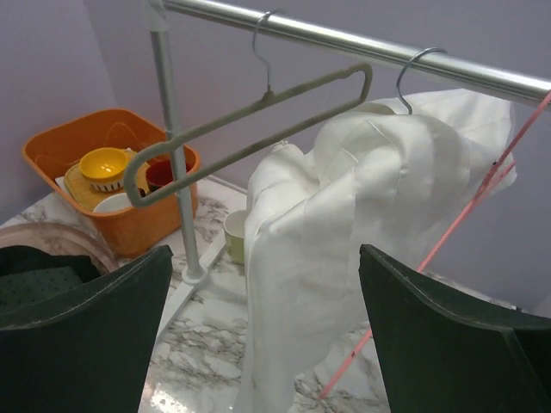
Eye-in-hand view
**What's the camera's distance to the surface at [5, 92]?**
Looks like 30in.

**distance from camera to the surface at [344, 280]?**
12in from the camera.

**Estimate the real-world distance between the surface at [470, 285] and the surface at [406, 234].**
~23in

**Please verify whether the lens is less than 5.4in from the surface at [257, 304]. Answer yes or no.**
no

